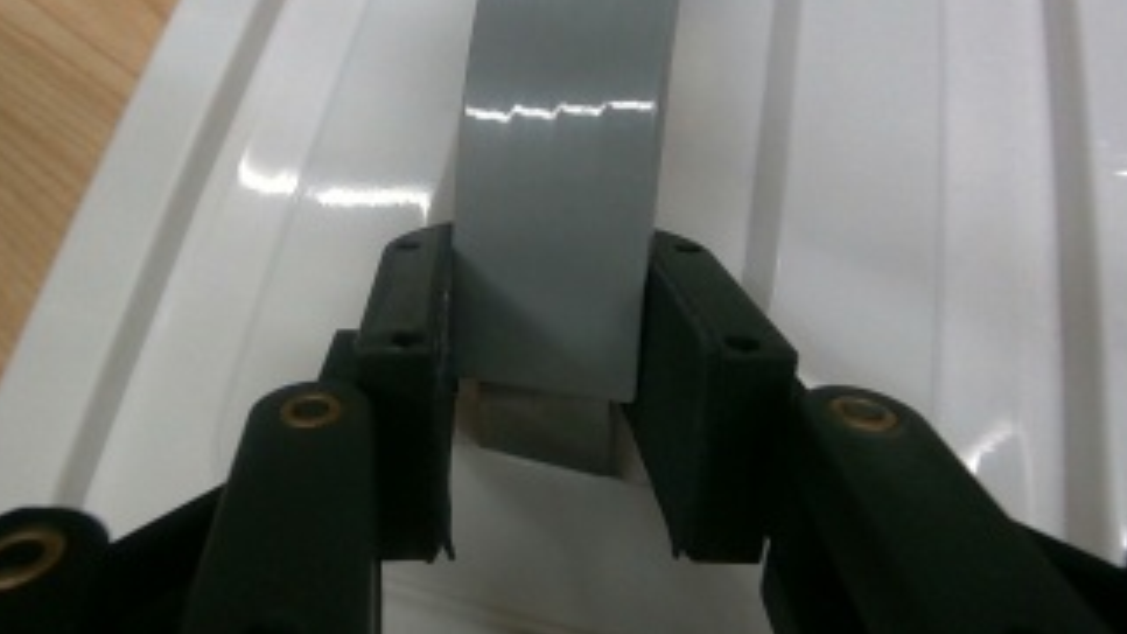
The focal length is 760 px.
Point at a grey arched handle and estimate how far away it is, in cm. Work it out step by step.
Pixel: (565, 103)
Edges: (462, 96), (664, 122)
Span in the image = √((664 − 462)² + (122 − 96)²) = 204 px
Actual span ≈ 2.2 cm
Distance from the camera = focal length × actual span / span in the image = 760 × 2.2 / 204 = 8.2 cm
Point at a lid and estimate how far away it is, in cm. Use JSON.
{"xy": [946, 190], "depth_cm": 12.5}
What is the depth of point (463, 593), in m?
0.106
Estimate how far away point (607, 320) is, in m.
0.086
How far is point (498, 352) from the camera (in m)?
0.089
